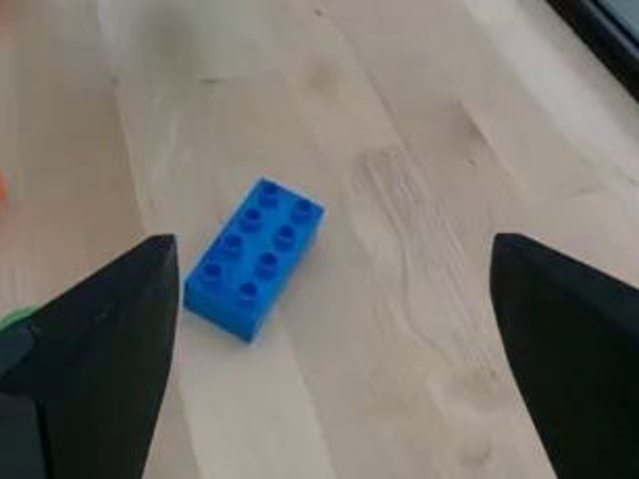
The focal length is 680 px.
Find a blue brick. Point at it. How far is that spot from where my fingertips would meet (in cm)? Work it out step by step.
Where the fingertips would meet: pixel (330, 262), depth ~ 10.9 cm
Blue brick: pixel (254, 253), depth ~ 26.8 cm
Forward = object depth - fingertip depth = 26.8 - 10.9 = 15.9 cm
Right of the fingertips ~ -1.5 cm
Down from the fingertips ~ 2.3 cm
Total distance = sqrt(forward**2 + right**2 + down**2) = sqrt(15.9**2 + (-1.5)**2 + 2.3**2) = 16.1 cm
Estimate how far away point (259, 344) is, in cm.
26.1
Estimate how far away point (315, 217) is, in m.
0.282
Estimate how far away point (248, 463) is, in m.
0.231
